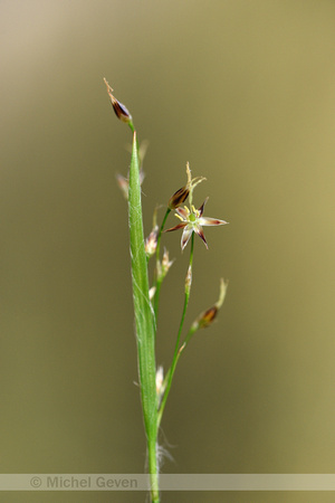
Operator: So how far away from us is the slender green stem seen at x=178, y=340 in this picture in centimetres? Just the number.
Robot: 7.8
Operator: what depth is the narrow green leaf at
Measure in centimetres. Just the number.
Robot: 7.8
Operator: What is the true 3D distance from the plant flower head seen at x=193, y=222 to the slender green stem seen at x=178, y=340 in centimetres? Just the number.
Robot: 1.5
